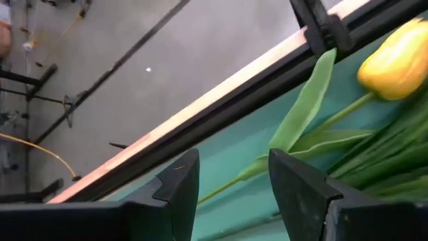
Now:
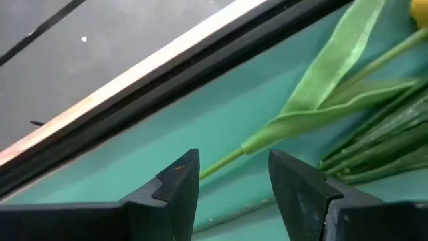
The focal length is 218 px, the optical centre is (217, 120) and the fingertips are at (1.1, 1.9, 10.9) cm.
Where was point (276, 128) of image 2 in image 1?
[260, 164]
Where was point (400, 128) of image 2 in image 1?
[350, 172]
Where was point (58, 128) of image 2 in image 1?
[132, 155]
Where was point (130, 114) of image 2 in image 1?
[174, 148]
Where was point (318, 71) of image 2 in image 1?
[287, 125]
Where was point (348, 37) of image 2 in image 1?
[308, 101]
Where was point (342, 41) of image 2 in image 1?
[304, 103]
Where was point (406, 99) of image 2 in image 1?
[361, 147]
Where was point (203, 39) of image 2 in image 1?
[220, 98]
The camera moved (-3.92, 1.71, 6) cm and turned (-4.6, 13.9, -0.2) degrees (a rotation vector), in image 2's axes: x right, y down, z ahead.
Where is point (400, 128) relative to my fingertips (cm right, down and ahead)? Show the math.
Match in image 1: (350, 172)
Lens distortion: small
Without the rotation = (350, 172) rotated by (4.6, -13.9, 0.2) degrees = (284, 150)
Disparity in x = 284 - 400 = -116 px
Pixels from centre = 284 - 217 = 67 px
Depth = (focal length * move right - pixels from centre * move ahead) / disparity = (218 * (-3.92) - 67 * 6) / (-116) = (-854.56 - 402) / (-116) = -1256.56 / (-116) = 10.8 cm
Right of the camera = (x - centre x) * depth / focal length = (400 - 217) * 10.8 / 218 = 9.1 cm
Down from the camera = (y - centre y) * depth / focal length = (128 - 120) * 10.8 / 218 = 0.4 cm
Offset = (right, down, depth) - fingertips = (9.1, 0.4, 10.8) - (1.1, 1.9, 10.9) = (8.0, -1.5, -0.1) cm
Would closing now pinch that exact spot? no
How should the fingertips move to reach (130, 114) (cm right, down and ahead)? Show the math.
Match in image 1: (174, 148)
Lens distortion: small
Without the rotation = (174, 148) rotated by (4.6, -13.9, 0.2) degrees = (116, 132)
Disparity in y = 132 - 114 = 18 px
Pixels from centre = 132 - 120 = 12 px
Depth = (focal length * move down - pixels from centre * move ahead) / disparity = (218 * 1.71 - 12 * 6) / 18 = (372.78 - 72) / 18 = 300.78 / 18 = 16.7 cm
Right of the camera = (x - centre x) * depth / focal length = (130 - 217) * 16.7 / 218 = -6.7 cm
Down from the camera = (y - centre y) * depth / focal length = (114 - 120) * 16.7 / 218 = -0.5 cm
Offset = (right, down, depth) - fingertips = (-6.7, -0.5, 16.7) - (1.1, 1.9, 10.9) = (-7.8, -2.4, 5.8) cm
Would closing now pinch that exact spot? no
